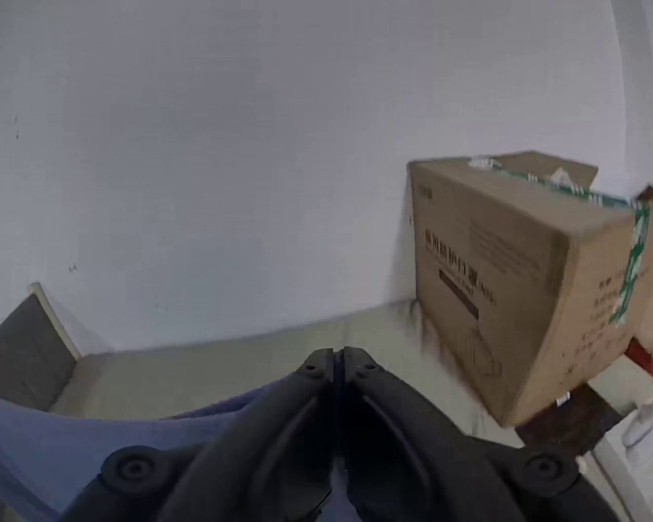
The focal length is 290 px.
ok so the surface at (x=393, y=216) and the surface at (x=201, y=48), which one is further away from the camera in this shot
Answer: The surface at (x=393, y=216)
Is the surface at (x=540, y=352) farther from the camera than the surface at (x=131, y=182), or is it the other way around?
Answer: The surface at (x=131, y=182)
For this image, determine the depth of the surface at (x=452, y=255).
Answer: 69.0 centimetres
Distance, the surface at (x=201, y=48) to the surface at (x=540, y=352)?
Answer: 103.8 centimetres
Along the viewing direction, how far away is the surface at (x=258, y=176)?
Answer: 77.7 centimetres
